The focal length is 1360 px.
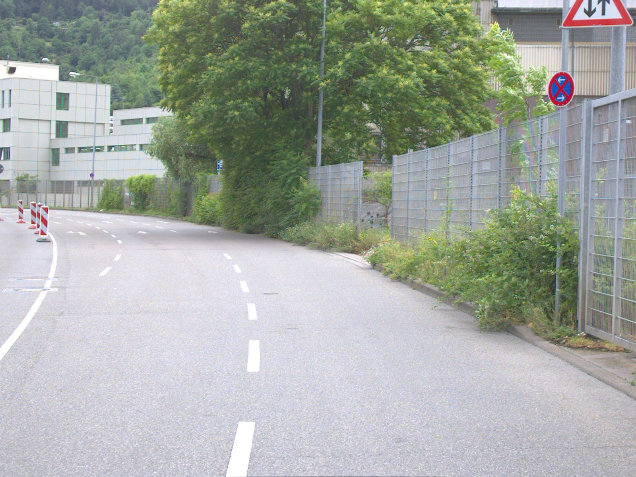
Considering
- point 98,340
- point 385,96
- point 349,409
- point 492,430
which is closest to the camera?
point 492,430

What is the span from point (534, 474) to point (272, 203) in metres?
47.3

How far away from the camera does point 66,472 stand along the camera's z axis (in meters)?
7.81

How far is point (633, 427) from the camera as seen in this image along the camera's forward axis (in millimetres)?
9818

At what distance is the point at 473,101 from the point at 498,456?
44.3 meters

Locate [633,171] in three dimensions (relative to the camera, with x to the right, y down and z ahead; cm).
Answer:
(319, -68, 1377)

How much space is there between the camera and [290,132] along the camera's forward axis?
2312 inches

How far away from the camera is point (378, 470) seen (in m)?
8.05

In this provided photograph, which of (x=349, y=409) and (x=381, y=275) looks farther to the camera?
(x=381, y=275)

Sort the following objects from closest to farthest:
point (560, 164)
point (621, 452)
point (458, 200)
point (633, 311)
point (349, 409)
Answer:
point (621, 452)
point (349, 409)
point (633, 311)
point (560, 164)
point (458, 200)

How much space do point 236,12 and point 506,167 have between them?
29.2 m

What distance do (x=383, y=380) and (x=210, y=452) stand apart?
3810 mm

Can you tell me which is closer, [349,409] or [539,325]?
[349,409]

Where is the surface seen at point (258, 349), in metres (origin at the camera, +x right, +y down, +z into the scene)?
(-0.64, 1.19, 14.71)

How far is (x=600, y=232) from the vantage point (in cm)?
1507

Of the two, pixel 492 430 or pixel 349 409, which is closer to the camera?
pixel 492 430

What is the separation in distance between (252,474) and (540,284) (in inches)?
362

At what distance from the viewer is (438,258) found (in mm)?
25855

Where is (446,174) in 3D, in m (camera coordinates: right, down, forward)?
(2.53, -1.25, 26.89)

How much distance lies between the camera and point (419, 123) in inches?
2257

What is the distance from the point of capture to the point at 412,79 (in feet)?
156

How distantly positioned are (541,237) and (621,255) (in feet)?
7.77

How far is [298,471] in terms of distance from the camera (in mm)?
7985
